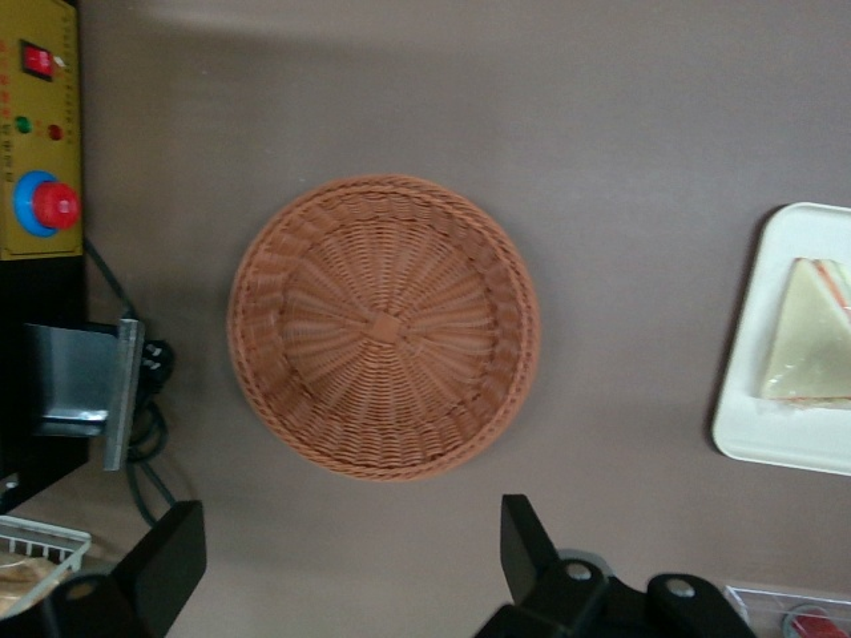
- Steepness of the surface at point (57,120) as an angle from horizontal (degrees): 85
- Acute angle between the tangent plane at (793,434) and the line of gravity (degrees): 90
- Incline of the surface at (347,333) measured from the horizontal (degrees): 3
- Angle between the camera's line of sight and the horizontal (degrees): 80
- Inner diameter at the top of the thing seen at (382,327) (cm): 27.4
